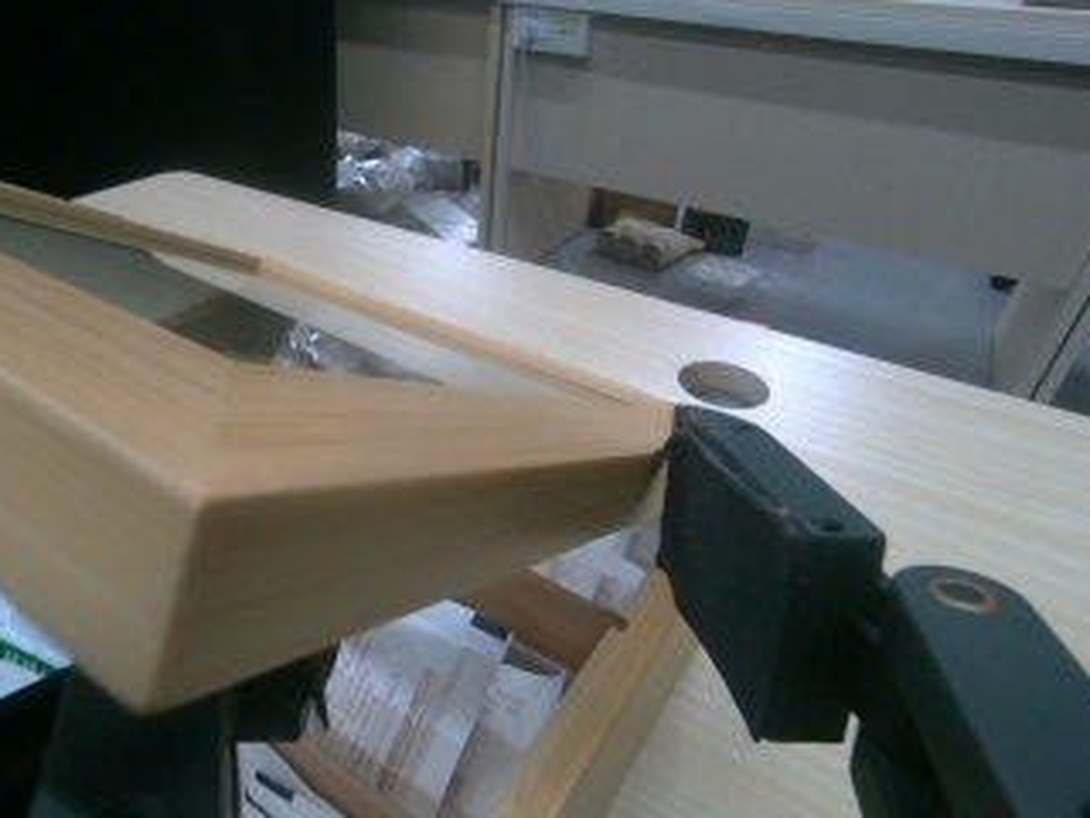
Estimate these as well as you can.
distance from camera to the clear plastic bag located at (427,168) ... 234.3 cm
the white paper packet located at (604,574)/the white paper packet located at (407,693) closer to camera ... the white paper packet located at (407,693)
